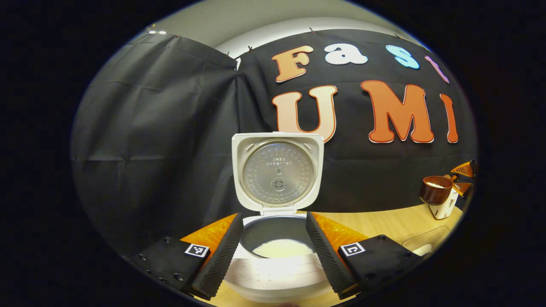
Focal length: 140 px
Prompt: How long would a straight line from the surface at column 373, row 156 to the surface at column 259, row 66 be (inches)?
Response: Approximately 38.4 in.

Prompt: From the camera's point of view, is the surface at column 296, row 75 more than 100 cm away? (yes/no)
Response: No

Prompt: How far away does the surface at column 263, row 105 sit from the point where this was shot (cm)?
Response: Depth: 79.8 cm.

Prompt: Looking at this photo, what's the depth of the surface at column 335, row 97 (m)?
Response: Around 0.506 m.

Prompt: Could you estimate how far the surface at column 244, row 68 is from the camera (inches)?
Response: Looks like 35.9 in.

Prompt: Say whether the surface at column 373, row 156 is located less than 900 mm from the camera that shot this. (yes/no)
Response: Yes

